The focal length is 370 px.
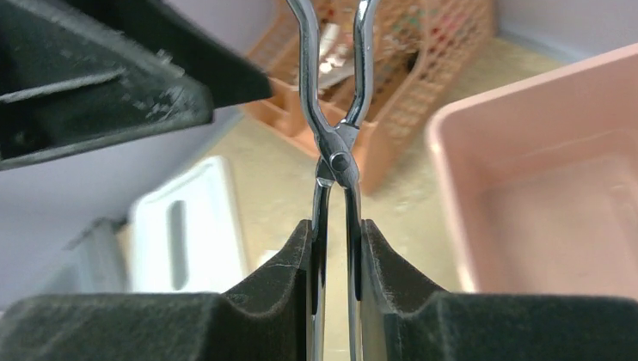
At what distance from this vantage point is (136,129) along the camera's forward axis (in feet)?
0.47

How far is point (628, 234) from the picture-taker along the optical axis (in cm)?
34.9

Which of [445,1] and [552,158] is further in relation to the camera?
[445,1]

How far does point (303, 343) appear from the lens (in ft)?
0.28

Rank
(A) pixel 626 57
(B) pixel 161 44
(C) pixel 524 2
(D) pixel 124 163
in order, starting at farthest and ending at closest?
(D) pixel 124 163, (C) pixel 524 2, (A) pixel 626 57, (B) pixel 161 44

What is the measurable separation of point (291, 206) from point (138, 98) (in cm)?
43.6

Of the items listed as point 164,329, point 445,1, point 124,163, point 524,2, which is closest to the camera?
point 164,329

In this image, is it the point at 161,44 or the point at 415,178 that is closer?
the point at 161,44

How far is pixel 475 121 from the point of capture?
353 mm

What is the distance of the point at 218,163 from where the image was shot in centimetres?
67.3

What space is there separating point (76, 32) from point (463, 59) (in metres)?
0.51

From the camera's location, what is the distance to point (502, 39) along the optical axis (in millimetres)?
535

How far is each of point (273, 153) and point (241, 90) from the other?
0.44 metres

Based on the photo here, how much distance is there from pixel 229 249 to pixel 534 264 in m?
0.41

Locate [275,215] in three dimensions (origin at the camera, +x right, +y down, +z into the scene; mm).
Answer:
(-66, 54, 577)

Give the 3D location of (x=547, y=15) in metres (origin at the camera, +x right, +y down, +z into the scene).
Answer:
(0.296, -0.215, 0.467)

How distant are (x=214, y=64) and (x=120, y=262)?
1.993ft

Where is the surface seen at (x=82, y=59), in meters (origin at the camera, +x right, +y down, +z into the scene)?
(-0.083, -0.042, 0.136)

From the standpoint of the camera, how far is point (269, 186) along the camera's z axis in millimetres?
611

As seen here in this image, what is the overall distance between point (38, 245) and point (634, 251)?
0.93m

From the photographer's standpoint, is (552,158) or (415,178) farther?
(415,178)

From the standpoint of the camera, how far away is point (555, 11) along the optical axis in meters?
0.45

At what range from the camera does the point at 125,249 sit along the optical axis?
0.70m
